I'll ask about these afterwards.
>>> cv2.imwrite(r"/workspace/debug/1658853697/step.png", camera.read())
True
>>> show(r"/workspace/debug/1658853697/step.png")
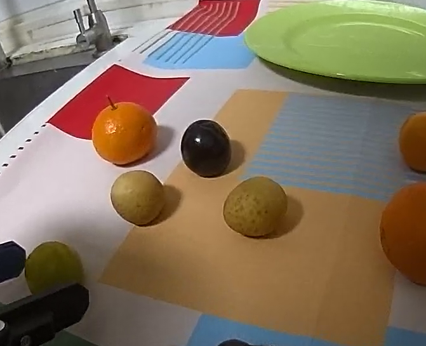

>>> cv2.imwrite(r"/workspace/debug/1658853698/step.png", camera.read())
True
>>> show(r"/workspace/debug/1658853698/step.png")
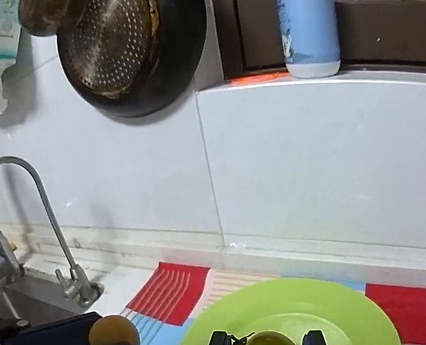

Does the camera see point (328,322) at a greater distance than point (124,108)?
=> No.
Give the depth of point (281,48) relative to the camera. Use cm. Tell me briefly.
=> Estimated at 37.4 centimetres.
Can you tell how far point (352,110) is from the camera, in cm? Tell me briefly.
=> 30.1 centimetres or so.
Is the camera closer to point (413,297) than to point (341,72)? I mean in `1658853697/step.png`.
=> Yes.
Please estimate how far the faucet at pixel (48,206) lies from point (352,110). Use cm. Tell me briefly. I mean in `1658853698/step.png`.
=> Around 39.9 centimetres.
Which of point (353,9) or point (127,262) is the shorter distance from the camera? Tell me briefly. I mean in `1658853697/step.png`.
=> Closer: point (127,262)
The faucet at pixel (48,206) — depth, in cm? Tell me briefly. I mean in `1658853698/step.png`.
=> The camera is 42.5 centimetres from the faucet at pixel (48,206).
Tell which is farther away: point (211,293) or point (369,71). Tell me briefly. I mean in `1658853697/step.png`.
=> Farther: point (369,71)
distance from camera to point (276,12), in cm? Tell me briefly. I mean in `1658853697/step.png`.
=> I'd say 38.3 centimetres.
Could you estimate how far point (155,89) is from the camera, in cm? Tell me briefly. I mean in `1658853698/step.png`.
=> Estimated at 36.1 centimetres.
